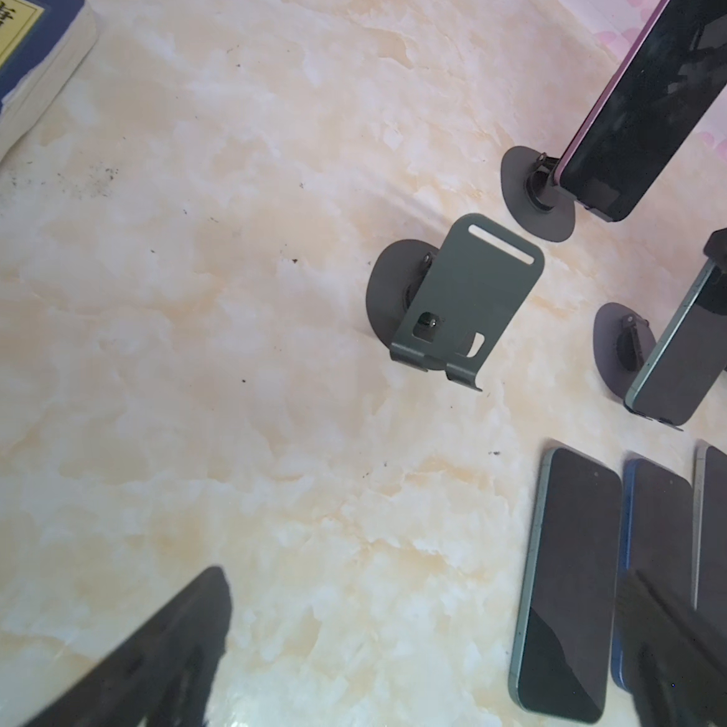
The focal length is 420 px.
the dark phone seen at (693,46) approach depth from the jaw tips: 24.5 cm
the stand seen at (444,297) relative offset (hand frame): 1.4 cm to the right, 1.3 cm up and 14.9 cm forward
TCP centering move for the dark phone seen at (693,46): 17.1 cm to the right and 13.1 cm up
